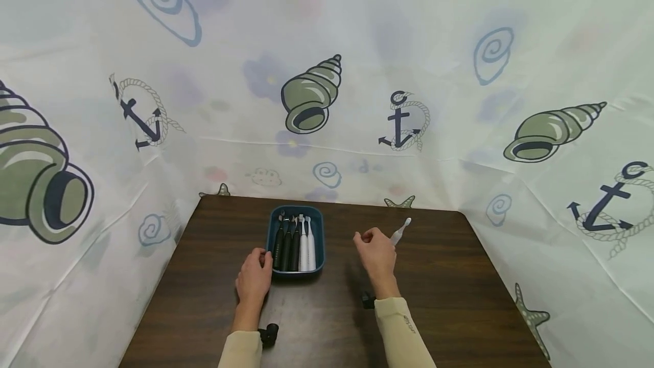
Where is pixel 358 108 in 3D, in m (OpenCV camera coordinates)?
(0.063, -0.219, 0.637)

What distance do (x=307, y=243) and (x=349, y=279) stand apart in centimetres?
16.9

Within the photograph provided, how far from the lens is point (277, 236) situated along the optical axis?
2.417 ft

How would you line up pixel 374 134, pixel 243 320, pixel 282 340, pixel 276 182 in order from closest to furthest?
pixel 243 320 → pixel 282 340 → pixel 374 134 → pixel 276 182

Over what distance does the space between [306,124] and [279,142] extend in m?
0.108

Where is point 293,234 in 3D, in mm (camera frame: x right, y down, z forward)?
(-125, 168, 754)

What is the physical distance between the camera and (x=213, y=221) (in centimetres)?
75.1

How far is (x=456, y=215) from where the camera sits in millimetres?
1020

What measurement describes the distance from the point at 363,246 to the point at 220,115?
0.525m

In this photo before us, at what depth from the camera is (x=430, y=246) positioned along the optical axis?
0.900 metres

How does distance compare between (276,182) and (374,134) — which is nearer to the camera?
(374,134)

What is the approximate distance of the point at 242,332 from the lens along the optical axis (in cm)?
47.7

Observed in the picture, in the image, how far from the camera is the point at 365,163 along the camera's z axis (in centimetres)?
79.8

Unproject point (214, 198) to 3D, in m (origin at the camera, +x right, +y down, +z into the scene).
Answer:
(-0.401, 0.052, 0.820)

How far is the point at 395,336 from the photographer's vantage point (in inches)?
18.05

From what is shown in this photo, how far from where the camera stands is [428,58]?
55.6cm

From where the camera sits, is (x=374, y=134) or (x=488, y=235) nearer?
(x=374, y=134)

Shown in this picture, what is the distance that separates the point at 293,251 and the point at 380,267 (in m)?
0.270

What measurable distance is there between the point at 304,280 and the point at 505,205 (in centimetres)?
69.2

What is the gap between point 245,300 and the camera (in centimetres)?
53.6

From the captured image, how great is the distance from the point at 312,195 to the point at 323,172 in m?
0.135

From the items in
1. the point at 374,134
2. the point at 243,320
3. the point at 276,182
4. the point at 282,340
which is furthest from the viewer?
the point at 276,182

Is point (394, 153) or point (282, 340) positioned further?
point (394, 153)
